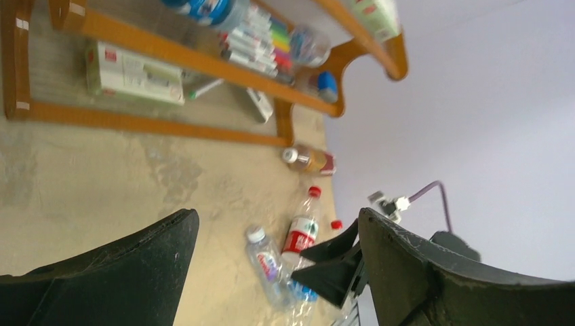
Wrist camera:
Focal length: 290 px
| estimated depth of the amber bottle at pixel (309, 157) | 27.3 inches |
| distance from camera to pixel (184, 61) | 12.0 inches |
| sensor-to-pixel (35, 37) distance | 12.8 inches |
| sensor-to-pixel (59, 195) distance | 12.9 inches |
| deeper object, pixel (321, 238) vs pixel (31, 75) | Pixel (321, 238) |
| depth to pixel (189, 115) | 19.1 inches |
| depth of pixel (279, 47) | 17.3 inches |
